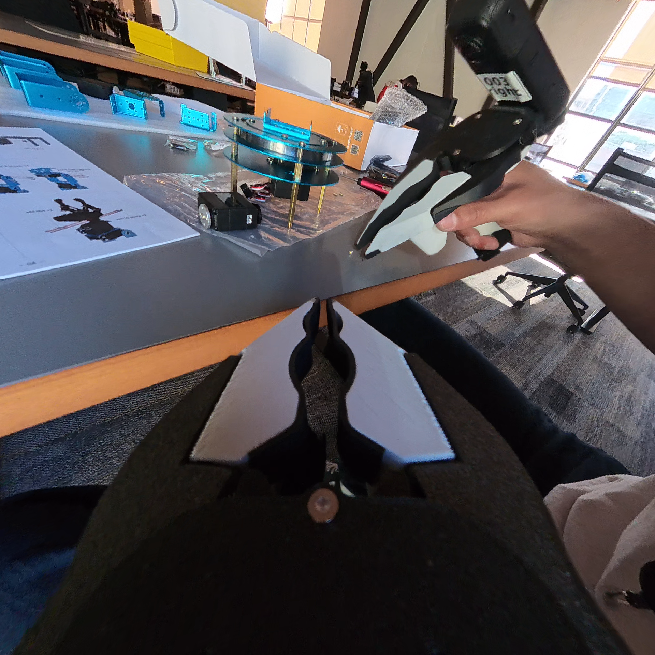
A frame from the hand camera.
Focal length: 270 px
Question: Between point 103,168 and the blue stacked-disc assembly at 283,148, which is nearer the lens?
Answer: the blue stacked-disc assembly at 283,148

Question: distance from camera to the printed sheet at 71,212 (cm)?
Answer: 20.9 centimetres

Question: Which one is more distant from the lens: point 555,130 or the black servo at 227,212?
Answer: point 555,130

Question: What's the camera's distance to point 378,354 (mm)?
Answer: 95 millimetres

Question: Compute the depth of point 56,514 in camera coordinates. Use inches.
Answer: 7.5 inches

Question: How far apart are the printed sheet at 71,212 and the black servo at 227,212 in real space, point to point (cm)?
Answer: 11.3 centimetres

